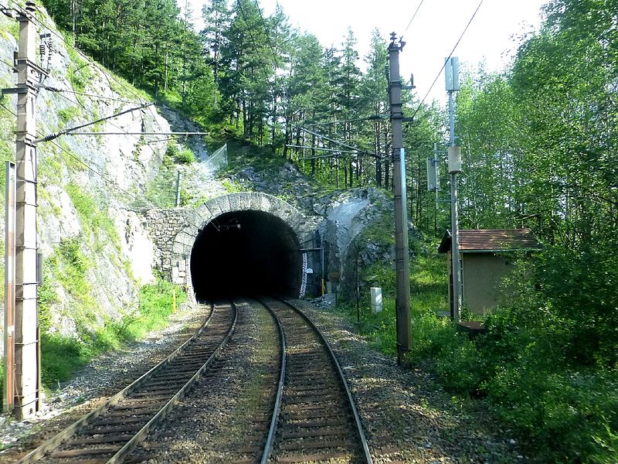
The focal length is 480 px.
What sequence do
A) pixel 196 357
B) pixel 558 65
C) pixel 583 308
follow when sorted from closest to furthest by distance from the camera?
pixel 583 308 → pixel 196 357 → pixel 558 65

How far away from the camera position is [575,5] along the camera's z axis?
10422 millimetres

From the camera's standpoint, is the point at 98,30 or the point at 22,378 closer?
the point at 22,378

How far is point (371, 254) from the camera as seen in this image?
1983 cm

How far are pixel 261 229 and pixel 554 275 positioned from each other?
2355 cm

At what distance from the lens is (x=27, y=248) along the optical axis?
24.1 feet

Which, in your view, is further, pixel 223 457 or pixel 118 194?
pixel 118 194

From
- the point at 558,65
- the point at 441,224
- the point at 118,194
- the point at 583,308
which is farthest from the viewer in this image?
the point at 441,224

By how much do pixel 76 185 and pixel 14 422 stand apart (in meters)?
10.9

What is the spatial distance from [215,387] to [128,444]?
9.72ft

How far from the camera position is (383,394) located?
7.61 m

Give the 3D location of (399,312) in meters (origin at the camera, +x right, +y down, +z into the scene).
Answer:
(1.84, 1.62, 9.74)

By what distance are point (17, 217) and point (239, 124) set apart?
36909mm

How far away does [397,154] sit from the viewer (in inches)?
381

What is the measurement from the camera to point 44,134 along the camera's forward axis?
15.4 metres

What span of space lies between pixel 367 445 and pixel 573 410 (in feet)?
7.41

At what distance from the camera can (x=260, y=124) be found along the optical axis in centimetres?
3581

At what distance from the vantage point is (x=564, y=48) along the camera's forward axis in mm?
12469

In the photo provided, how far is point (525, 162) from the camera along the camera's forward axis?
1519cm

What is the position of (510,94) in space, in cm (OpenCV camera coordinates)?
(968, -660, 2312)

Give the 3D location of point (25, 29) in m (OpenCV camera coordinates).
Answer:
(-4.38, -3.13, 7.41)

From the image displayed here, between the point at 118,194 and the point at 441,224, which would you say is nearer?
the point at 118,194

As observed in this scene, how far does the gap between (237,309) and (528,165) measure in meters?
12.4
